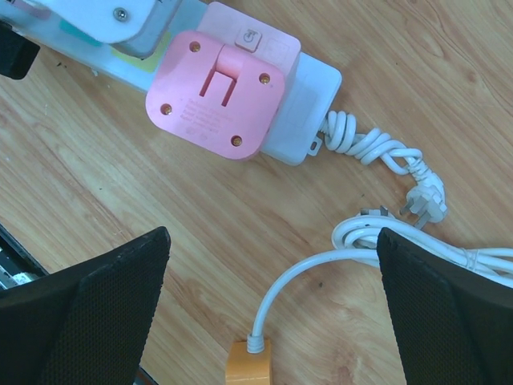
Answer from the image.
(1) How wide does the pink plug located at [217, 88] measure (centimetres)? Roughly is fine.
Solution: About 6 cm.
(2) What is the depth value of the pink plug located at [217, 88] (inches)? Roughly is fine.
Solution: About 7 in.
